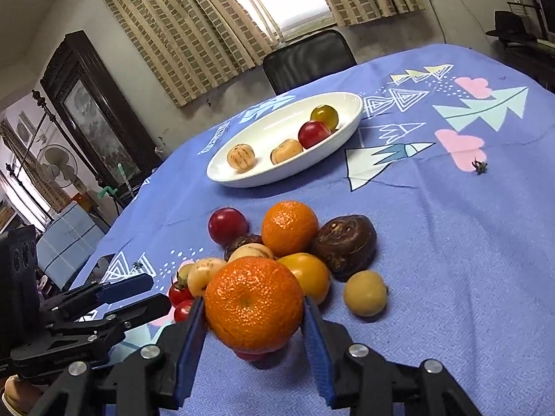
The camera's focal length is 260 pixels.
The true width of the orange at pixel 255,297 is 1.7 inches.
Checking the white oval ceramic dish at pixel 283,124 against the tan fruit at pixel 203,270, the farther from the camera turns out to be the white oval ceramic dish.
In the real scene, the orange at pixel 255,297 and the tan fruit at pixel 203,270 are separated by 4.2 inches, point to point.
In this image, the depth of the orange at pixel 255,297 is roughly 4.1 inches.
